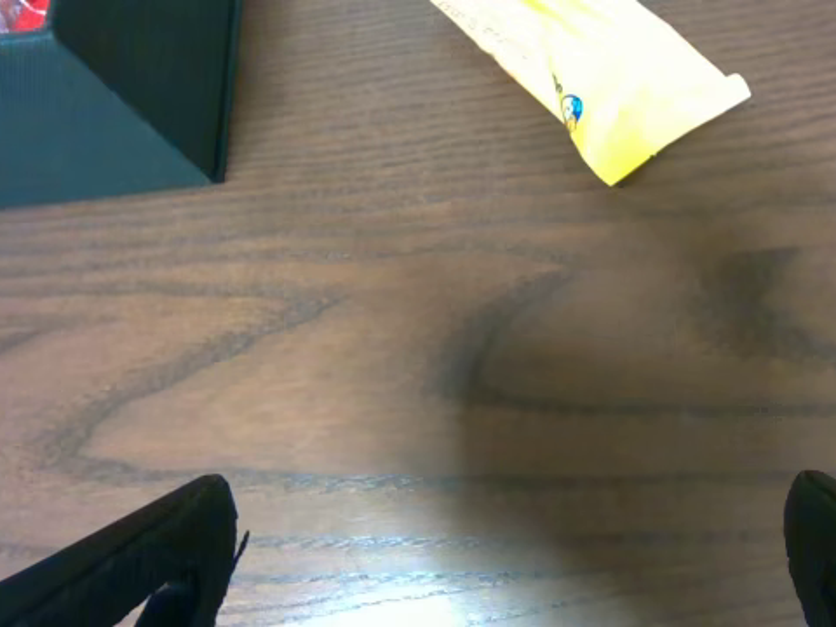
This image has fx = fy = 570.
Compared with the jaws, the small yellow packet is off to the right.
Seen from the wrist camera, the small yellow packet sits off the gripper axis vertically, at sixty-eight millimetres up.
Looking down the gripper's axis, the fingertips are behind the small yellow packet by one hundred thirty-five millimetres.
